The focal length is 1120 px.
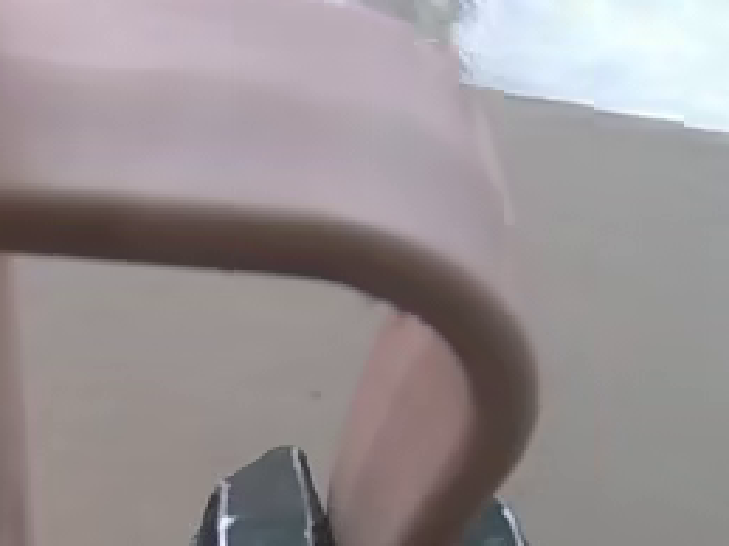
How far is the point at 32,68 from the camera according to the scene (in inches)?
2.36

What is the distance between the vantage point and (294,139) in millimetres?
60

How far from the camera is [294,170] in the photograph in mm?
58

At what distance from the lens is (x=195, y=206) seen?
0.180 feet

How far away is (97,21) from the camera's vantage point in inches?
2.55

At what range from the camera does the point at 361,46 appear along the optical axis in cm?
6.8

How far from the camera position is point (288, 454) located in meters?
0.09

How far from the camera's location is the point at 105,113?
5.8 centimetres

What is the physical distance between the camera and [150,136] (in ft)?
0.19
